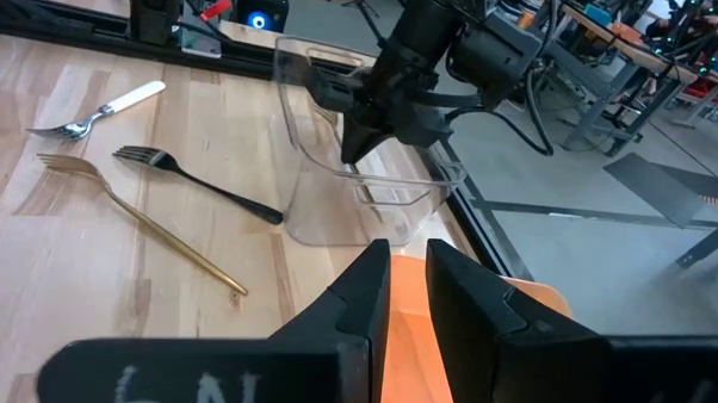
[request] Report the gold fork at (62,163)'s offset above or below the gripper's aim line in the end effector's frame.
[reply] The TCP, moving up or down in the end effector's frame to center on the gold fork at (62,163), needs to go 5 cm down.
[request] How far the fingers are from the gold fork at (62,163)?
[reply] The fingertips are 39 cm from the gold fork at (62,163).
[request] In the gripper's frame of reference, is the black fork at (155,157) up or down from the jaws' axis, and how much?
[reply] For the arm to point straight at the black fork at (155,157), its up/down shift in the end effector's frame is 5 cm down.
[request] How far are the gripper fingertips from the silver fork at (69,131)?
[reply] About 43 cm.
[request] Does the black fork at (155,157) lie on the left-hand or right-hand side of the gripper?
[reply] My answer: left.
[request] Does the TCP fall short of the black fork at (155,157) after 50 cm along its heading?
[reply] No
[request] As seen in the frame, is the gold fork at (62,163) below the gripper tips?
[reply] No.
